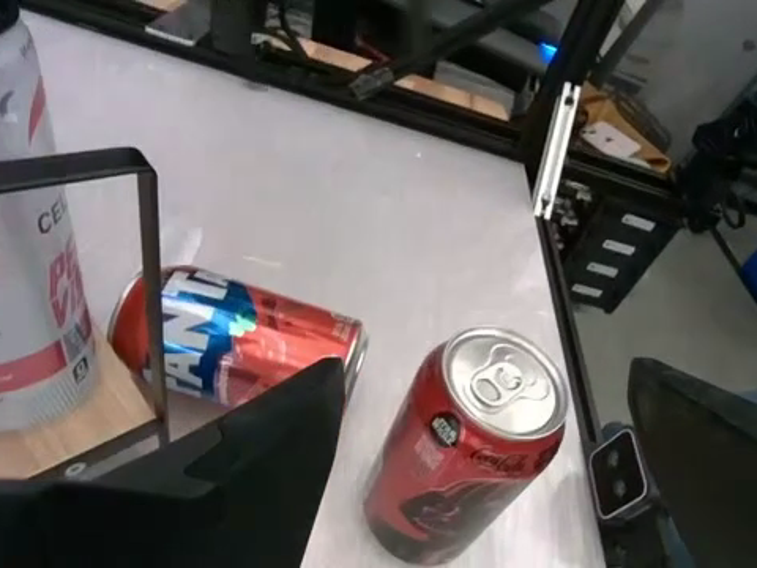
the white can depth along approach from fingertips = 61 mm
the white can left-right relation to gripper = left
